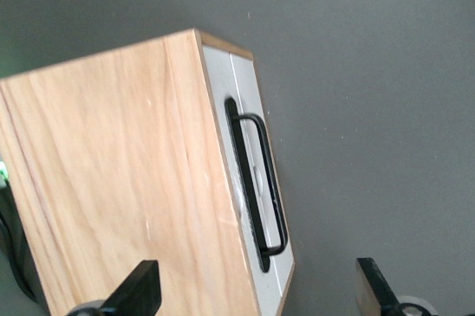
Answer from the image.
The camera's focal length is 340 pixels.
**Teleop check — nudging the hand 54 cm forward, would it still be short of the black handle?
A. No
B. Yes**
A.

